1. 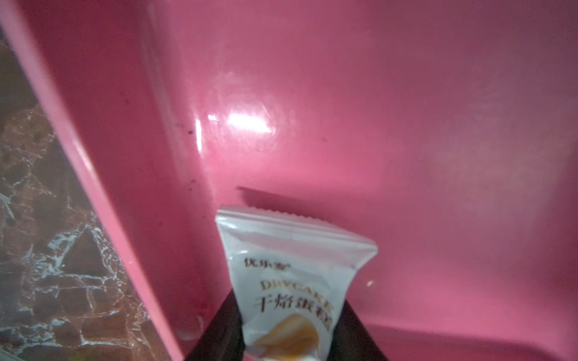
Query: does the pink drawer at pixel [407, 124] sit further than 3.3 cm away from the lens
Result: Yes
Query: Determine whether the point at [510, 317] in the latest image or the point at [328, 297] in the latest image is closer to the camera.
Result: The point at [328, 297] in the latest image
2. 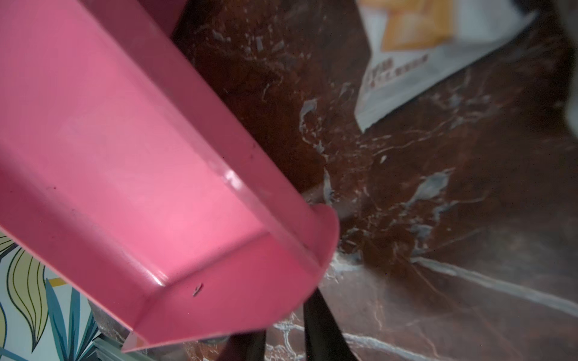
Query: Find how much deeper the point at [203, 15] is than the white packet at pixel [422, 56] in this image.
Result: Around 6.3 cm
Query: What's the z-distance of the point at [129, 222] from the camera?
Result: Around 15.2 cm
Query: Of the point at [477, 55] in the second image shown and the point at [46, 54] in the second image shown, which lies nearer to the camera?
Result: The point at [477, 55] in the second image shown
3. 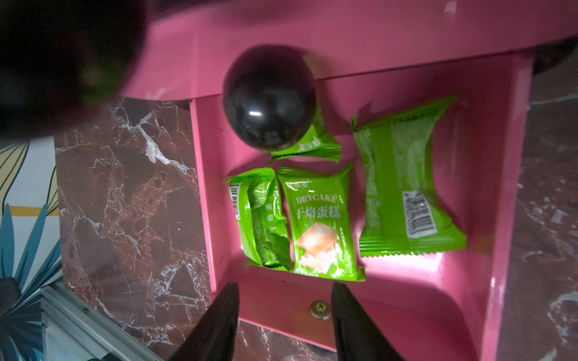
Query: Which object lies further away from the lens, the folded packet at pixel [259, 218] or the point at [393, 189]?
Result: The folded packet at pixel [259, 218]
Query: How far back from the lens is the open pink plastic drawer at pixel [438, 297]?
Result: Around 13.0 cm
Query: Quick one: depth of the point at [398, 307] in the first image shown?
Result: Around 9.6 cm
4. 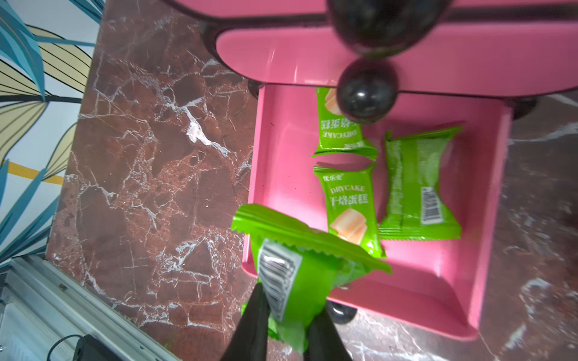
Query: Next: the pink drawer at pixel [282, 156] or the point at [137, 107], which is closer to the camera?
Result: The pink drawer at pixel [282, 156]
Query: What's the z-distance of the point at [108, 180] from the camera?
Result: Around 29.3 cm
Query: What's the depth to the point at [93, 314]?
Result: Around 29.7 cm
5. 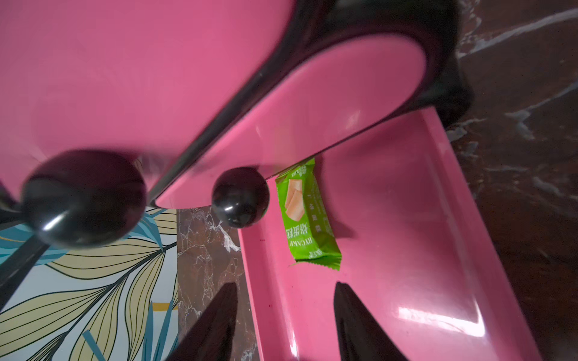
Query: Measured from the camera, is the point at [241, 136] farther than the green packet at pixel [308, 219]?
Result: No
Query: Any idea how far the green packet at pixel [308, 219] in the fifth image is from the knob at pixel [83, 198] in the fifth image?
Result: Around 12.2 cm
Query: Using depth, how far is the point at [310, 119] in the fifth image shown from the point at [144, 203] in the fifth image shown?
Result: Around 6.6 cm
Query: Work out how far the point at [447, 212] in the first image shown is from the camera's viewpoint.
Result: Around 7.6 cm
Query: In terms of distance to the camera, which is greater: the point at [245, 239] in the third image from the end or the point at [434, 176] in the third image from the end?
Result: The point at [245, 239] in the third image from the end
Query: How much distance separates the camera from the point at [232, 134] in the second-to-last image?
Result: Around 23.5 cm
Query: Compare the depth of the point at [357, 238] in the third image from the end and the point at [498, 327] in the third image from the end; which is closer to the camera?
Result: The point at [498, 327] in the third image from the end
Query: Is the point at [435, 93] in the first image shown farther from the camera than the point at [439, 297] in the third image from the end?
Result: No
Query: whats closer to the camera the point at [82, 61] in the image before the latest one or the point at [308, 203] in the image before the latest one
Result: The point at [308, 203] in the image before the latest one
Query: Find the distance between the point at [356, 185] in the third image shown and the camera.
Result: Around 13.7 cm
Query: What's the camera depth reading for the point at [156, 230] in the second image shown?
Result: Around 14.9 cm
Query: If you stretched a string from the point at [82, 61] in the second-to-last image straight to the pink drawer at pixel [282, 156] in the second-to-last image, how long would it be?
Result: Around 42.9 cm
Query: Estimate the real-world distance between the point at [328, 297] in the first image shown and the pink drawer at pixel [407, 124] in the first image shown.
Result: Around 5.9 cm
